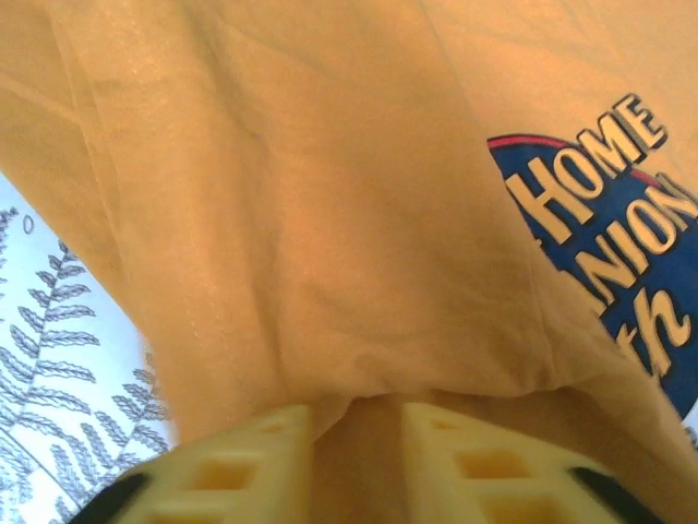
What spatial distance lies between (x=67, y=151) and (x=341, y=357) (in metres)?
0.10

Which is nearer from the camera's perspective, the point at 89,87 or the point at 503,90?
the point at 89,87

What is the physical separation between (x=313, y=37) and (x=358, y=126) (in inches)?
1.50

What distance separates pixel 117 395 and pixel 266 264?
0.05m

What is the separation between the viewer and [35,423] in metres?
0.11

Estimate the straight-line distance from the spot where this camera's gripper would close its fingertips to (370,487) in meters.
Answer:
0.03

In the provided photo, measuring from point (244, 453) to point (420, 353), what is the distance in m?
0.06

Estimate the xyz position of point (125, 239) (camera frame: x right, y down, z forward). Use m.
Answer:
(-0.063, -0.006, 0.118)

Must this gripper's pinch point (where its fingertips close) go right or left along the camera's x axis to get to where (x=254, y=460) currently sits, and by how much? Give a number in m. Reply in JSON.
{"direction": "left", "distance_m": 0.017}

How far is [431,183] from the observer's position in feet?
0.46

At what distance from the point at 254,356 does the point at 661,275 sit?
6.26 inches

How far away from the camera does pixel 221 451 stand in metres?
0.07

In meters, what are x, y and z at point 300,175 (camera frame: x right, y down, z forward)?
(-0.016, -0.026, 0.130)

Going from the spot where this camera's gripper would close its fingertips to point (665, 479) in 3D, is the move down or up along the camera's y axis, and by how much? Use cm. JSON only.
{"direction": "down", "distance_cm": 2.6}

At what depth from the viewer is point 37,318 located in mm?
112

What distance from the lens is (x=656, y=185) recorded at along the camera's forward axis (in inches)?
7.00

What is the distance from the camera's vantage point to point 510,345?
4.76 inches

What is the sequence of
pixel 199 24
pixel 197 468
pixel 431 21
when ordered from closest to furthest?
pixel 197 468
pixel 199 24
pixel 431 21

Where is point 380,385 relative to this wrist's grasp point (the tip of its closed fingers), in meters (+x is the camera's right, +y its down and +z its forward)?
(0.007, -0.001, 0.025)

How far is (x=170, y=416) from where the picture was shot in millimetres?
114

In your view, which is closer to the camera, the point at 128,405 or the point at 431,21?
the point at 128,405

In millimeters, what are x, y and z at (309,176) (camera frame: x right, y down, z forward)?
(-13, -26, 131)

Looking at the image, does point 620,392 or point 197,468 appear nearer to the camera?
point 197,468

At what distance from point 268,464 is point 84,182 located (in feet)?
0.33

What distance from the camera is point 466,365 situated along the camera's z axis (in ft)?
0.39

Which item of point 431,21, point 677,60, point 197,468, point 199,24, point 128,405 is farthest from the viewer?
point 677,60

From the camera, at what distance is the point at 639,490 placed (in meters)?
0.12
